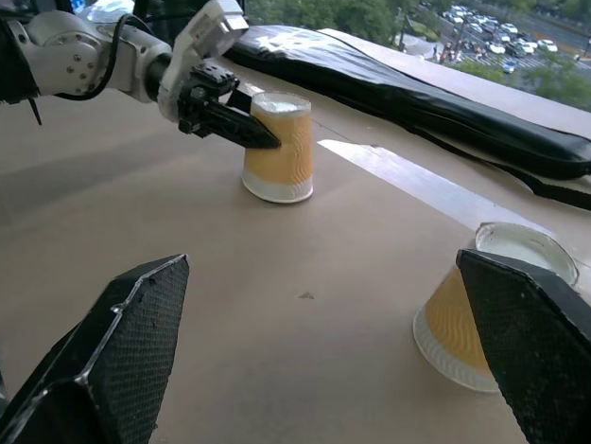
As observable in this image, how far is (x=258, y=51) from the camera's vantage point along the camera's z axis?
2.002 ft

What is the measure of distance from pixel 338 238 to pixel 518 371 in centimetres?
25.2

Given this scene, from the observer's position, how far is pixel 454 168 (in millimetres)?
432

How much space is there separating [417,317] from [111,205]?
0.937ft

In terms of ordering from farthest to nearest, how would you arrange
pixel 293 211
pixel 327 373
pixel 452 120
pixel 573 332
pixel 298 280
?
pixel 452 120
pixel 293 211
pixel 298 280
pixel 327 373
pixel 573 332

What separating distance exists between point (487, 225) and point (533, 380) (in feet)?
0.580

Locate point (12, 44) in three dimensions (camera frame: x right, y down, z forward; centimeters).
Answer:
(-21.5, -13.5, 27.7)

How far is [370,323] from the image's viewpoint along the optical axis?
260 millimetres

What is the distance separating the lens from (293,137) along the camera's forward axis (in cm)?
34.4

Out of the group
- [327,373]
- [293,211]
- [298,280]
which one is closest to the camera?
[327,373]

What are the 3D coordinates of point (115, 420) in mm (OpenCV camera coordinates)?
(-30, 33, 61)

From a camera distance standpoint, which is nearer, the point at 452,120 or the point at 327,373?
the point at 327,373

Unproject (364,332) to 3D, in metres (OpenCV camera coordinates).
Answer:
(0.047, 0.076, 0.255)

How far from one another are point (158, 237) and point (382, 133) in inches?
12.28

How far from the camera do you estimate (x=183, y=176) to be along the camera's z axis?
38.7 centimetres

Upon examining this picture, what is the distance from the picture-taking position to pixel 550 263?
20.9cm

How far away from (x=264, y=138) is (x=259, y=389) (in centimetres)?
20.8

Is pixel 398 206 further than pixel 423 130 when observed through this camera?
No

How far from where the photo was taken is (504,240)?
22.1cm

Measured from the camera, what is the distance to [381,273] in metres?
0.298

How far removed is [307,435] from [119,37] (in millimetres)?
344

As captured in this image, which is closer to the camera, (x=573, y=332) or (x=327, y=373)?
(x=573, y=332)

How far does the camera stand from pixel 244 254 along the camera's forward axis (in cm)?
30.7
